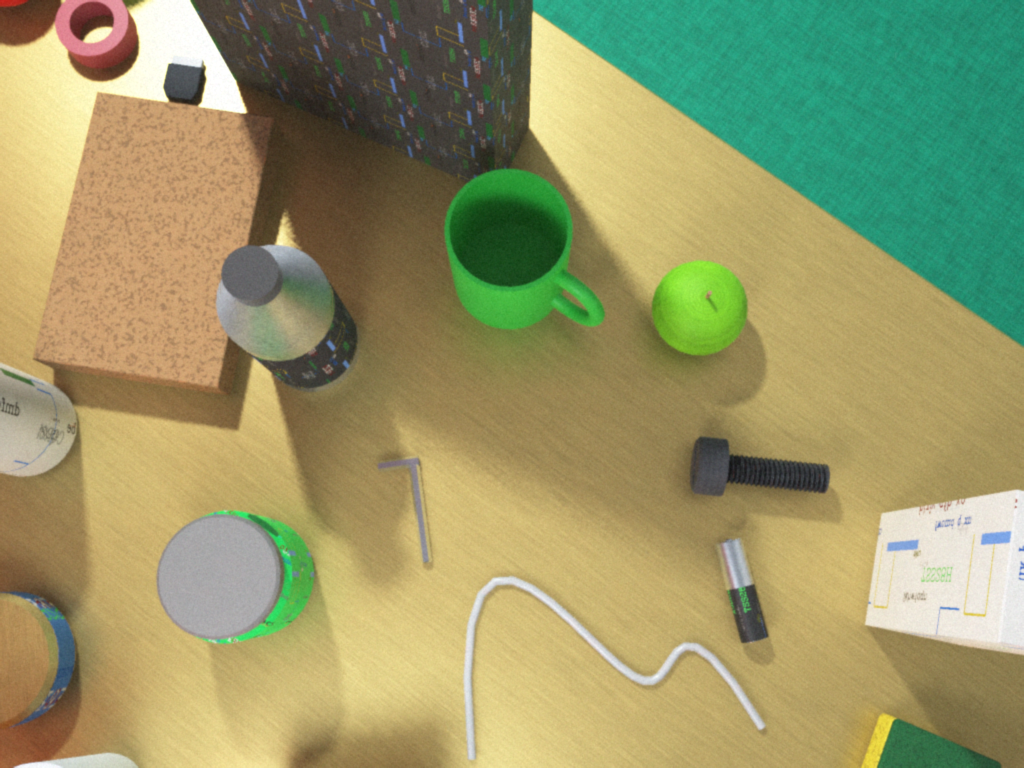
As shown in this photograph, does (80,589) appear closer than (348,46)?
No

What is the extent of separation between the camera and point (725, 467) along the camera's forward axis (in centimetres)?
67.7

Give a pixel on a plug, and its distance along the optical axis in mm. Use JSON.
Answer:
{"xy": [184, 79], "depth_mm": 757}

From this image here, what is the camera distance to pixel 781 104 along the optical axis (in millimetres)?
1407

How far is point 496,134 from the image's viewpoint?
0.656m

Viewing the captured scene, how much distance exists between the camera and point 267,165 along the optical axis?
2.391 feet

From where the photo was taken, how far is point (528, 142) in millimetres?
757

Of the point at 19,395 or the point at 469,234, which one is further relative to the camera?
the point at 469,234

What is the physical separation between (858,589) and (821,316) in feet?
0.610

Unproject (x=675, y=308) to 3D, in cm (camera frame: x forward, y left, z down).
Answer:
(68.1, -10.5, -4.8)

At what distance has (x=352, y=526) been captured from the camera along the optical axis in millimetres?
709

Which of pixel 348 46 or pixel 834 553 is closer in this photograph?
pixel 348 46

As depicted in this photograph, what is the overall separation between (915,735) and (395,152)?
0.516 meters

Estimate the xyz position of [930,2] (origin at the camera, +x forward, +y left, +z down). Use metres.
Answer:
(1.433, -0.566, -0.516)

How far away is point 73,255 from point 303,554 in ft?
0.836

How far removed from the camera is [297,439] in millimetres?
719

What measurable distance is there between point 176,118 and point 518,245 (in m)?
0.250

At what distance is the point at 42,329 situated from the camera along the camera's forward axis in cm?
70.1
